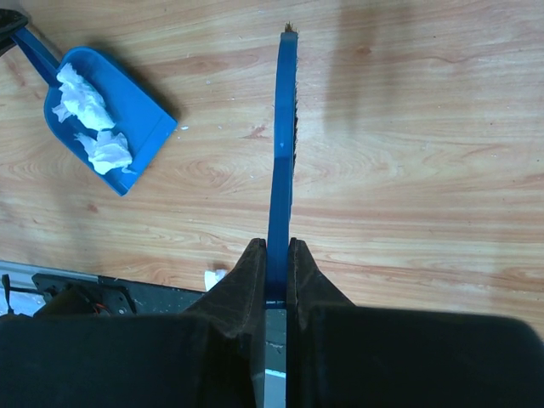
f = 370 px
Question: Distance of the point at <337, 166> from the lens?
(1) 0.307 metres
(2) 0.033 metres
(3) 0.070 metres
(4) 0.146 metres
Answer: (1) 0.307 metres

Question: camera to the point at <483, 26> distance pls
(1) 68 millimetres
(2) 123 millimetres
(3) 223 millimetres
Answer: (3) 223 millimetres

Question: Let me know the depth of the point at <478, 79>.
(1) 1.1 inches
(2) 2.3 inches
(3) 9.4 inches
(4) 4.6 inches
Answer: (3) 9.4 inches

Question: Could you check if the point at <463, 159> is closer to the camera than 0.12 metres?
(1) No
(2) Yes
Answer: (1) No

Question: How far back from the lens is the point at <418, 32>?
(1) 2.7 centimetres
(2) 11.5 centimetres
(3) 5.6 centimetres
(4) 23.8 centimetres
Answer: (4) 23.8 centimetres

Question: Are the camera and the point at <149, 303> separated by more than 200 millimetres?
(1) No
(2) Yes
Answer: (2) Yes

